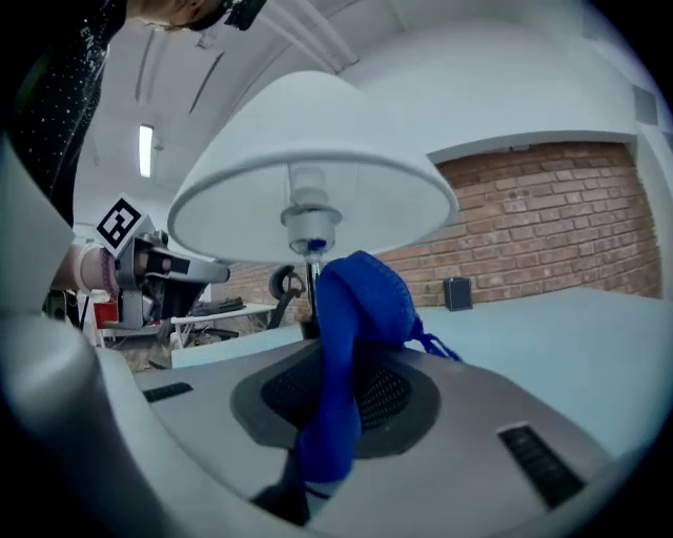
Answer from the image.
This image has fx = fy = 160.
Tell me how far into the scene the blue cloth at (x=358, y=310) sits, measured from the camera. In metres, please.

approx. 0.099 meters

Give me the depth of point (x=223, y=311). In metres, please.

approx. 1.006 meters

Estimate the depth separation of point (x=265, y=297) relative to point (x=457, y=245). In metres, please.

approx. 0.857 meters

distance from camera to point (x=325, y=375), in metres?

approx. 0.092 meters

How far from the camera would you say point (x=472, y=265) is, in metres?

approx. 0.570 meters

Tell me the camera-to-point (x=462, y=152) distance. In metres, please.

approx. 0.527 meters

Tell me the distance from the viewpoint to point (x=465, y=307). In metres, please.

approx. 0.494 meters

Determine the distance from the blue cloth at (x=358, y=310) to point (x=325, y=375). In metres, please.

approx. 0.049 meters

